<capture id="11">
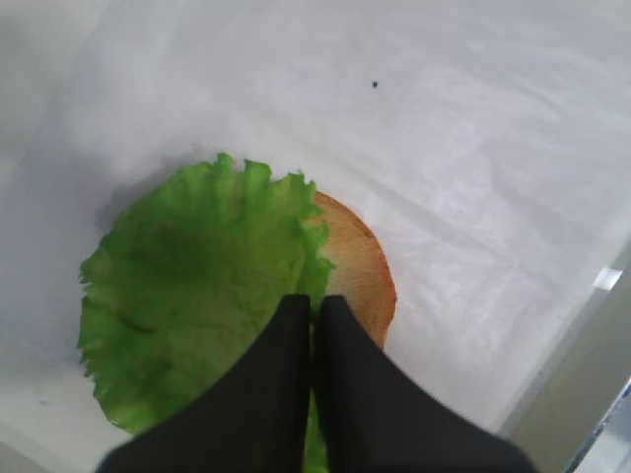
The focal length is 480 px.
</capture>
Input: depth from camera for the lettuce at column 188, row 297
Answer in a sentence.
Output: The lettuce at column 188, row 297 sits about 163 mm away.
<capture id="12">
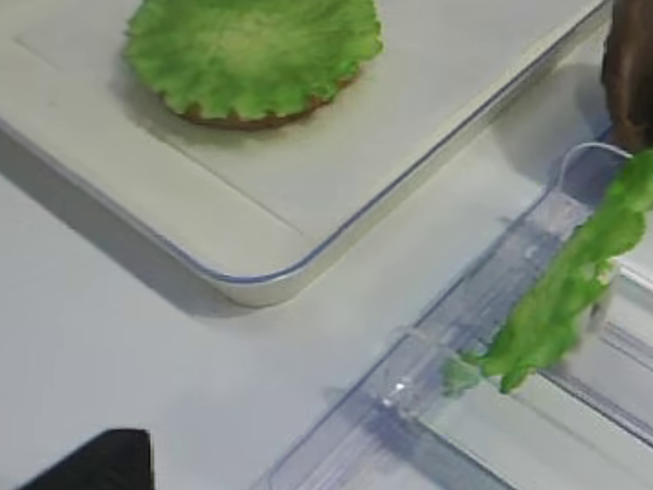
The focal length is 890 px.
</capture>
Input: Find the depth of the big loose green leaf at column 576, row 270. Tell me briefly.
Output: Maybe 245 mm.
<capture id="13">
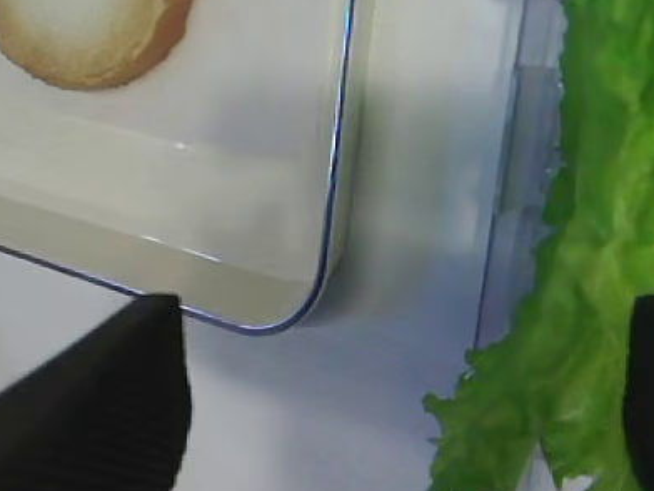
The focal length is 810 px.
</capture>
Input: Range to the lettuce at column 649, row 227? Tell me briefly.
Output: Looks like 142 mm.
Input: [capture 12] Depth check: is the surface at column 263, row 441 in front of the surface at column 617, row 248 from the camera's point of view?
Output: no
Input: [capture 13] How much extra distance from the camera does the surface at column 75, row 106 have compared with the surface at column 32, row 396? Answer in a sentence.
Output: The surface at column 75, row 106 is farther by 223 mm.
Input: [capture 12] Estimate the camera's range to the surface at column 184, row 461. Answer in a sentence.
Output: The camera is 314 mm from the surface at column 184, row 461.
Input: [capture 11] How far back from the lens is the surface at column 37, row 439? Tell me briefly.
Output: Estimated at 190 mm.
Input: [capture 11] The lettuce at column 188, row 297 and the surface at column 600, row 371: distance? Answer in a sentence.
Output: They're about 151 mm apart.
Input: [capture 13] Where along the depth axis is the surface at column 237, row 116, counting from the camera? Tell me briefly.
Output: Depth: 276 mm.
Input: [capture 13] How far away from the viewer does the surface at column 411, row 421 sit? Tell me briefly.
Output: 268 mm from the camera.
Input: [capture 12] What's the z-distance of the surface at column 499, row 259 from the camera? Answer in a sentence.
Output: The camera is 360 mm from the surface at column 499, row 259.
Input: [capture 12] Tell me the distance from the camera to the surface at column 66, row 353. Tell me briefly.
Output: 346 mm from the camera.
